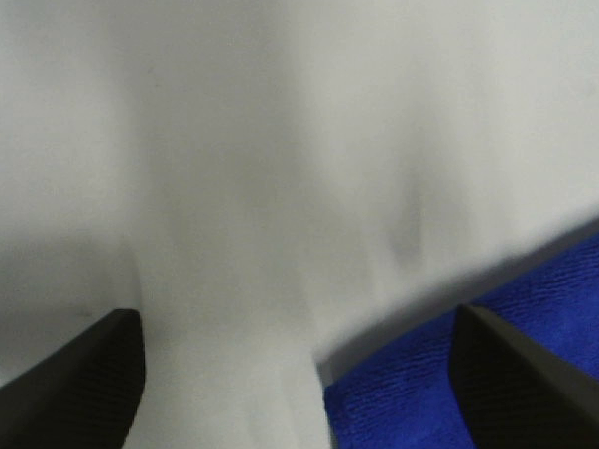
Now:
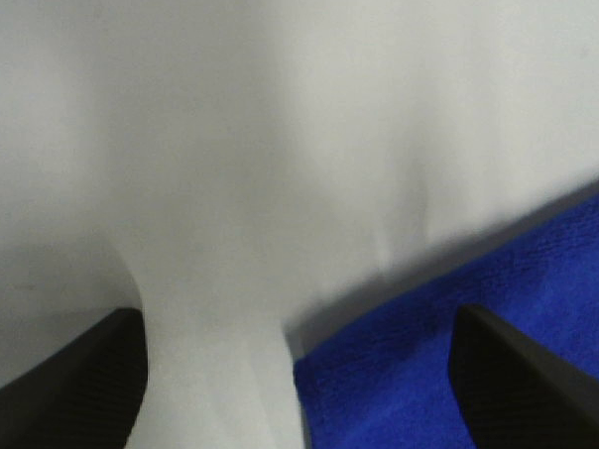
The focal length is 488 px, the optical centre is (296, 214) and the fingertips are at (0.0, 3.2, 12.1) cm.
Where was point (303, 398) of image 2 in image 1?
[334, 424]
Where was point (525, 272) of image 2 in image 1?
[542, 301]
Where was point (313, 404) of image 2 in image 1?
[343, 430]
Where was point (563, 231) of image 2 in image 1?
[579, 261]
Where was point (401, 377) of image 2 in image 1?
[426, 404]
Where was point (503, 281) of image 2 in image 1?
[521, 311]
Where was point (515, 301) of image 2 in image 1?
[534, 330]
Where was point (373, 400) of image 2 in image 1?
[400, 427]
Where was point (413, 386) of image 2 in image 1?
[438, 413]
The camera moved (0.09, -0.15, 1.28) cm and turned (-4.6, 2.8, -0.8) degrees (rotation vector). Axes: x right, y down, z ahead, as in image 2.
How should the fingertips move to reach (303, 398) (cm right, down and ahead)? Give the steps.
In image 1: (334, 424)
Lens distortion: small, but the shift is too small to rely on once the turn is undone
Depth ≈ 13.8 cm
Right of the camera = (x - centre x) * depth / focal length = (303 - 296) * 13.8 / 488 = 0.2 cm
Down from the camera = (y - centre y) * depth / focal length = (398 - 214) * 13.8 / 488 = 5.2 cm
Offset = (right, down, depth) - fingertips = (0.2, 5.2, 13.8) - (0.0, 3.2, 12.1) = (0.2, 2.0, 1.7) cm
Between the fingers? no
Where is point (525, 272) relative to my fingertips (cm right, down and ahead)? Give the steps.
In image 1: (542, 301)
Lens distortion: small
Without the rotation = (542, 301) rotated by (4.6, -2.8, 0.8) degrees = (509, 263)
Shift in x = 509 - 525 = -16 px
Pixels from centre = 509 - 296 = 213 px
Depth = (focal length * move right - pixels from centre * move ahead) / shift = (488 * 0.09 - 213 * 1.28) / (-16) = (43.92 - 272.64) / (-16) = -228.72 / (-16) = 14.3 cm
Right of the camera = (x - centre x) * depth / focal length = (525 - 296) * 14.3 / 488 = 6.7 cm
Down from the camera = (y - centre y) * depth / focal length = (272 - 214) * 14.3 / 488 = 1.7 cm
Offset = (right, down, depth) - fingertips = (6.7, 1.7, 14.3) - (0.0, 3.2, 12.1) = (6.7, -1.5, 2.2) cm
Between the fingers? no
